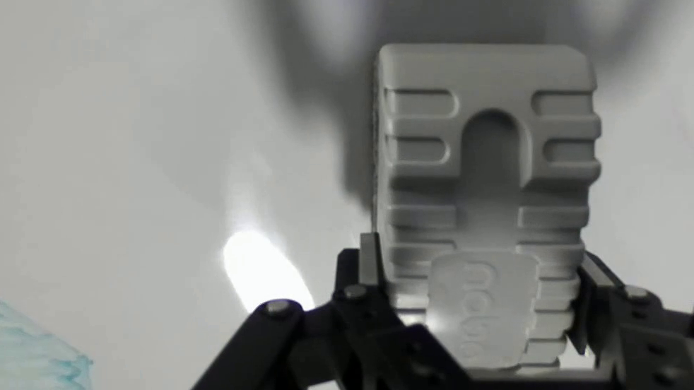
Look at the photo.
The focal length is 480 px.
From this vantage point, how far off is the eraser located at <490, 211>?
approx. 13.1 centimetres
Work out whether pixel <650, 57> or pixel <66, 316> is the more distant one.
pixel <66, 316>
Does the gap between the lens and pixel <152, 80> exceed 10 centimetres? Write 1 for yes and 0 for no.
1
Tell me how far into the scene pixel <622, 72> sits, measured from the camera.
approx. 16.3 centimetres
